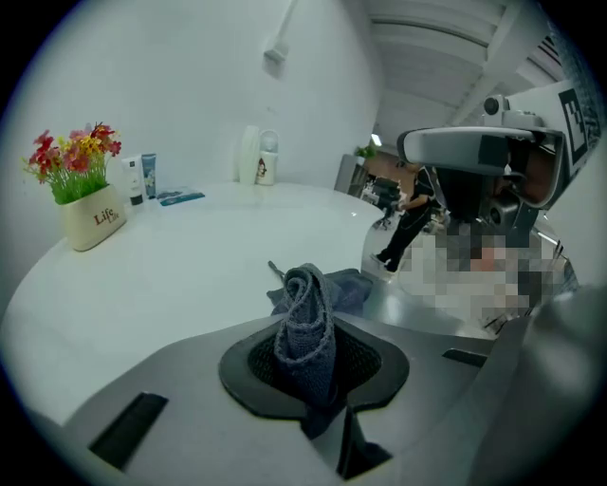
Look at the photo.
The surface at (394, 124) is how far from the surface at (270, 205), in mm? 4322 mm
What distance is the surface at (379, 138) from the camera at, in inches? 141.6 in
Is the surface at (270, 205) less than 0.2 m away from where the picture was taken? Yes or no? no
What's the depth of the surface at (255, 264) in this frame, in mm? 175 mm
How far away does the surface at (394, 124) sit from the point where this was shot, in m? 2.662 m
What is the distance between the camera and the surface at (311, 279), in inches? 4.2 in
